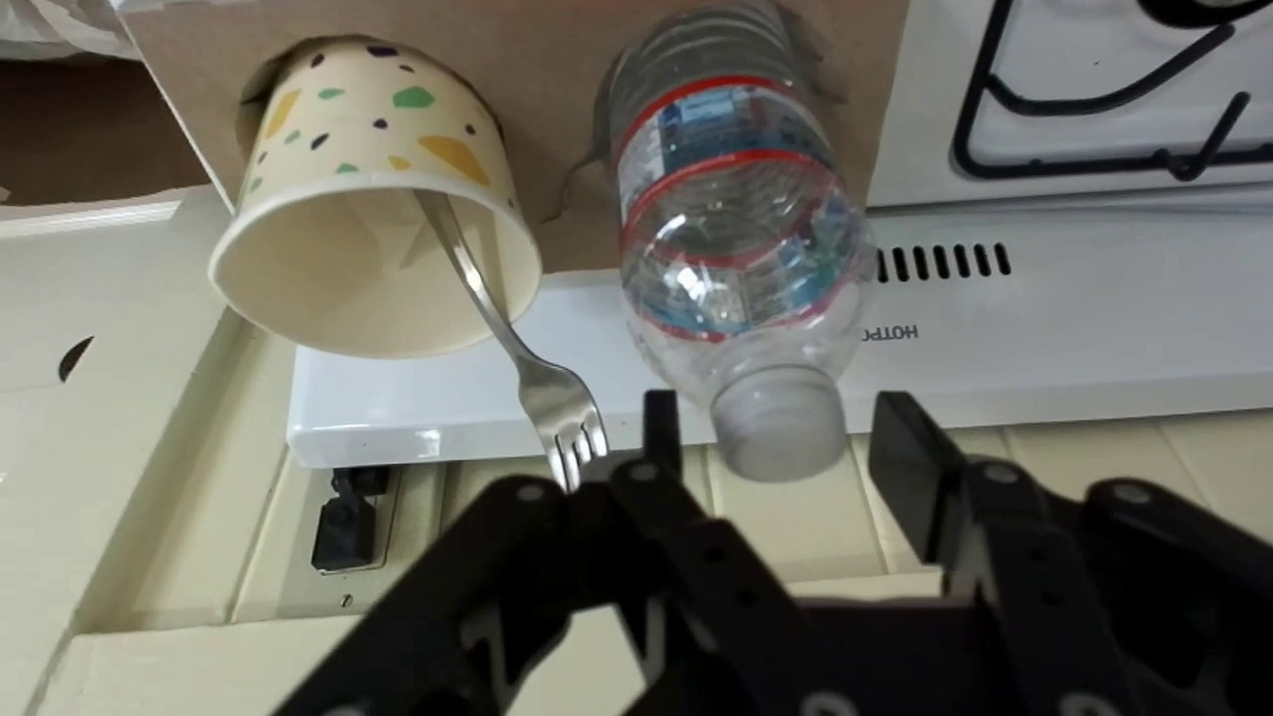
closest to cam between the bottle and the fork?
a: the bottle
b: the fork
a
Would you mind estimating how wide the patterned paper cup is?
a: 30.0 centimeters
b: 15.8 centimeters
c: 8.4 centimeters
c
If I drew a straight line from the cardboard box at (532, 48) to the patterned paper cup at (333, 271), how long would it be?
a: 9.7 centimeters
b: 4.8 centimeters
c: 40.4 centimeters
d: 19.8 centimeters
a
